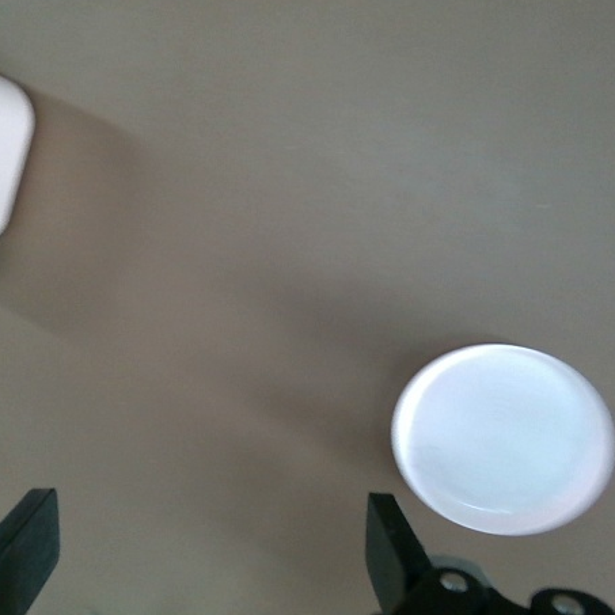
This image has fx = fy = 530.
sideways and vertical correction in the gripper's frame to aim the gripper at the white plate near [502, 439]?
255 mm to the right, 100 mm down

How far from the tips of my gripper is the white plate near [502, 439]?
425 mm

